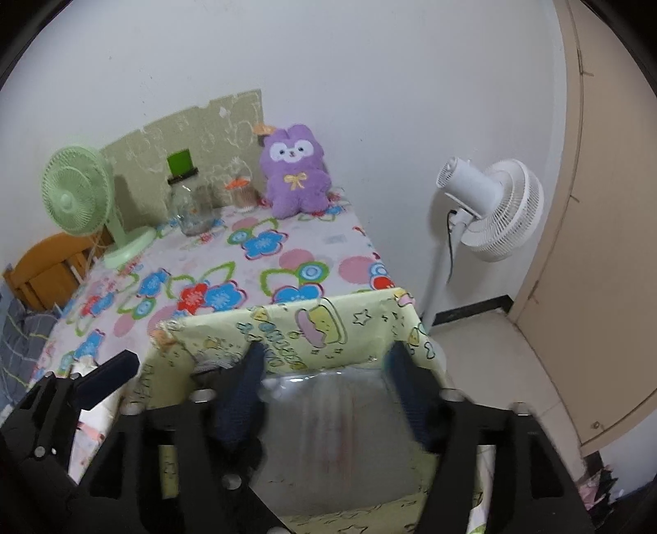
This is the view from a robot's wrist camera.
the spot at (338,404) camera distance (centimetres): 19.8
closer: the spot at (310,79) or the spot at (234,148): spot at (310,79)
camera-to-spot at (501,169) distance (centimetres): 48.0
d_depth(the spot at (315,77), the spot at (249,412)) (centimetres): 35.2
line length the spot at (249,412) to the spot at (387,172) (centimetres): 65.6
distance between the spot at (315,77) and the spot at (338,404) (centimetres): 61.4
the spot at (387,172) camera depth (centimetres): 61.2
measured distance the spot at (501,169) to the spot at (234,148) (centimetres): 66.5
